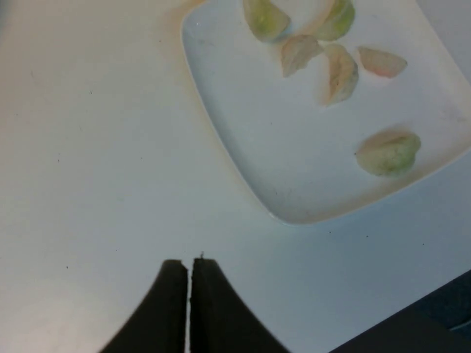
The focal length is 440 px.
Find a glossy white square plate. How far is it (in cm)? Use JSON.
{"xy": [291, 138], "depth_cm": 41.4}
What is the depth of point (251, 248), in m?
0.391
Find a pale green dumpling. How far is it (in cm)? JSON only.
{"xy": [387, 158], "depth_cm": 39.7}
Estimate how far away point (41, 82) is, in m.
0.417
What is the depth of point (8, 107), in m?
0.410
